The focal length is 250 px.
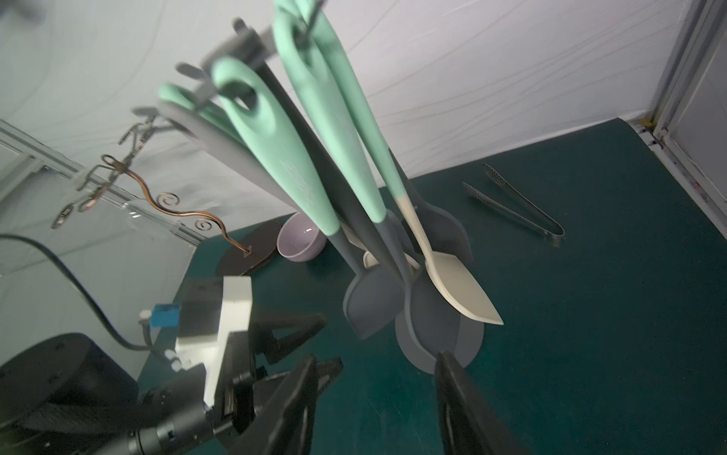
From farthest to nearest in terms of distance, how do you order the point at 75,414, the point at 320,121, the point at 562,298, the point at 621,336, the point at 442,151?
the point at 442,151
the point at 562,298
the point at 621,336
the point at 75,414
the point at 320,121

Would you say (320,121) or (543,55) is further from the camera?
(543,55)

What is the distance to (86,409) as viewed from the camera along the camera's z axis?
0.182 m

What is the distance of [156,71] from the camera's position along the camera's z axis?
44.2 centimetres

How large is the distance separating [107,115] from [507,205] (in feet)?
2.643

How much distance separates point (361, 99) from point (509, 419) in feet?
1.275

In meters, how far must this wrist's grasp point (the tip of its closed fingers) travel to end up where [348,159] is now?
0.085

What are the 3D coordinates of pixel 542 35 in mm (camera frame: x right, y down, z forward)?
(247, -253, 370)

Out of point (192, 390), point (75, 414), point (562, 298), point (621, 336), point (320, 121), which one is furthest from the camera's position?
point (562, 298)

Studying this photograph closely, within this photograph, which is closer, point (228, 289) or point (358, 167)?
point (358, 167)

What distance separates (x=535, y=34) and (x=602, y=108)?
0.625 ft

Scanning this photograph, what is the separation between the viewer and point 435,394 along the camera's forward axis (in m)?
0.365

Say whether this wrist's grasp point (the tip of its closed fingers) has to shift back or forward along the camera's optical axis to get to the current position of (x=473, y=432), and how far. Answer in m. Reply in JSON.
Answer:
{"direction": "back", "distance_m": 0.034}

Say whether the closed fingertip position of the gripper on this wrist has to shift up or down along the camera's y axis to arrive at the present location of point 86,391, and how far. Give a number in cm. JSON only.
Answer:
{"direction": "down", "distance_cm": 6.0}

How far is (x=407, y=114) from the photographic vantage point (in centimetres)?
48.3

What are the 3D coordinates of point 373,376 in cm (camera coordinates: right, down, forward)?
(0.2, 23.3, 41.2)

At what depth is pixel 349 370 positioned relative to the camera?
1.419 ft

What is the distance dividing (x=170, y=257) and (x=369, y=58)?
76.9cm

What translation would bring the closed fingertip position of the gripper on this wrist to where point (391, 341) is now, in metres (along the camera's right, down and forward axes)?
(0.033, 0.136, 0.334)

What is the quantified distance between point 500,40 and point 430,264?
35.4cm

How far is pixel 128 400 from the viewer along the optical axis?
20.0 cm

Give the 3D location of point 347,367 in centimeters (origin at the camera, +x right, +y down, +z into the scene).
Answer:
(-4.1, 23.2, 43.7)

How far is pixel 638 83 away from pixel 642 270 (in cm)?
27.7

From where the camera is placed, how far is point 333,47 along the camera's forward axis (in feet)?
0.364

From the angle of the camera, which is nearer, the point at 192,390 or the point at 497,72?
the point at 192,390

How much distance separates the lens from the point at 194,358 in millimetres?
204

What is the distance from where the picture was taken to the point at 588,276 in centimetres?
36.2
